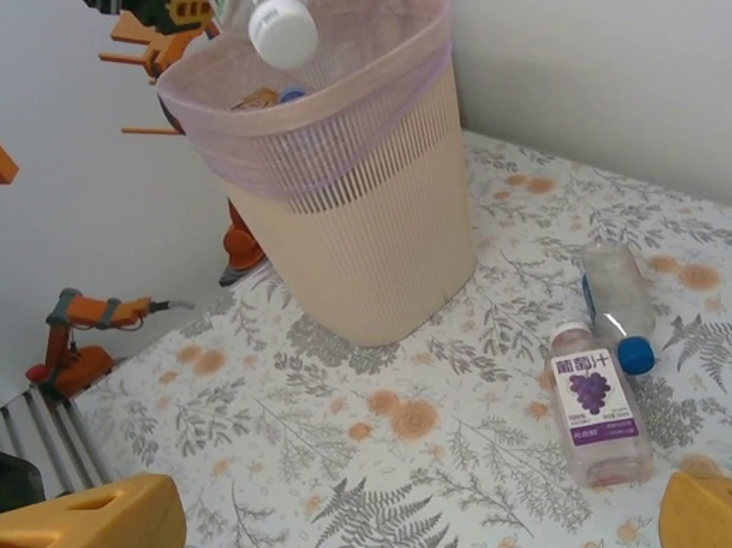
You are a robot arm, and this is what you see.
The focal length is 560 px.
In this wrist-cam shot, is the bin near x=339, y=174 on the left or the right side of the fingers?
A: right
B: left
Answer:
B: left
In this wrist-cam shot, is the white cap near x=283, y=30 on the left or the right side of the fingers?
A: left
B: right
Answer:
A: left
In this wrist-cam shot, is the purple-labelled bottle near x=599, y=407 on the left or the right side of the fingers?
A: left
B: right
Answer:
B: right
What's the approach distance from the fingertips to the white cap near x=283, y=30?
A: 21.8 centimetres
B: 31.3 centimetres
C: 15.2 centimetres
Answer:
B: 31.3 centimetres
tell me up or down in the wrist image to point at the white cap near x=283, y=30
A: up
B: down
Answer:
A: up
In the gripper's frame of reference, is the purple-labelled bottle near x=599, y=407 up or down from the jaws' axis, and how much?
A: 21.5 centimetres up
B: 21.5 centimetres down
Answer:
B: 21.5 centimetres down
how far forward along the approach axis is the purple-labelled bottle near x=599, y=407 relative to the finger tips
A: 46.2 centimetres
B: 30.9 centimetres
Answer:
B: 30.9 centimetres
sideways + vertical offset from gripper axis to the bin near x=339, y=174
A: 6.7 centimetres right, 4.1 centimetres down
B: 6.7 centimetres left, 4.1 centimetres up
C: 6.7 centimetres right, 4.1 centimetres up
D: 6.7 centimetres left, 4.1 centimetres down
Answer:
D: 6.7 centimetres left, 4.1 centimetres down
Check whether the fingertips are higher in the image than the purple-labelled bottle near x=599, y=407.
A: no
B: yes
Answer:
A: no
